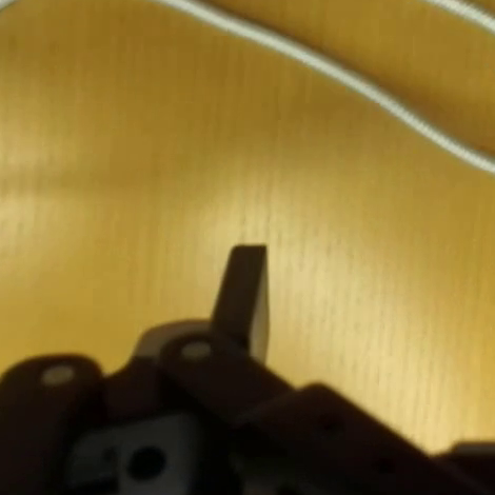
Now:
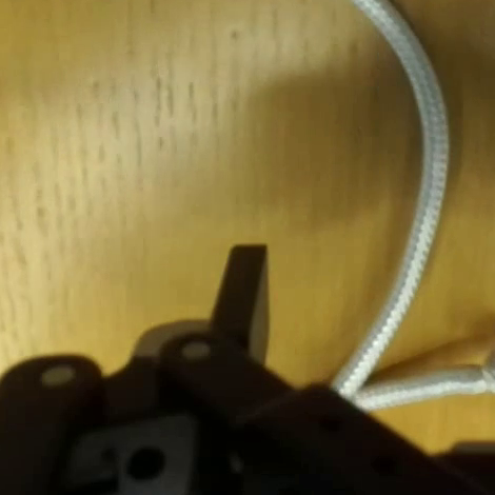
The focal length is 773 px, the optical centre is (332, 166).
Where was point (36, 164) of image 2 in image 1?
out of view
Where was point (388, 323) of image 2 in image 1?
out of view
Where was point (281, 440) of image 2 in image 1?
on the gripper
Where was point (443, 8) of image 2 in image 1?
out of view
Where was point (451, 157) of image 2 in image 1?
out of view
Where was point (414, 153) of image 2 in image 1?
out of view
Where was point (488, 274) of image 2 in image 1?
out of view
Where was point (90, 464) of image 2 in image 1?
on the gripper
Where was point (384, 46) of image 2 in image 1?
out of view
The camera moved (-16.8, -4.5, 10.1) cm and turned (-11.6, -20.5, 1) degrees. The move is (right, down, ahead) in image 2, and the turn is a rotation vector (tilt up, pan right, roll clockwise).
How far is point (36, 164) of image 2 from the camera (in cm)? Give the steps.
Same point in image 1: out of view, so can't triangulate
Estimated depth ~ 19.5 cm
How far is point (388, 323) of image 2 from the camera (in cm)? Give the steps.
Same point in image 1: out of view, so can't triangulate
Estimated depth ~ 19.5 cm
